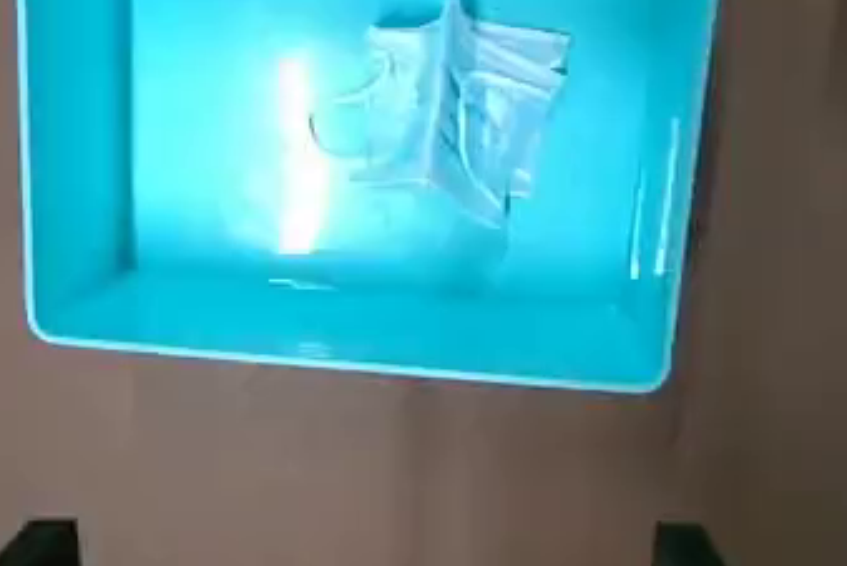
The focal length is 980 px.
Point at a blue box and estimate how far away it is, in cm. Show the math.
Pixel: (368, 358)
Edges: (21, 90), (703, 137)
Size in pixels = √((703 - 21)² + (137 - 90)²) = 684 px
Physical size ≈ 32.2 cm
Depth = focal length · physical size / size in pixels = 980 · 32.2 / 684 = 46.1 cm
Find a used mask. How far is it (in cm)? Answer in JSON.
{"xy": [446, 109], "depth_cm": 53.2}
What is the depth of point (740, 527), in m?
0.596
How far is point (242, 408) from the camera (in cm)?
60.1
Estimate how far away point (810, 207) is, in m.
0.550
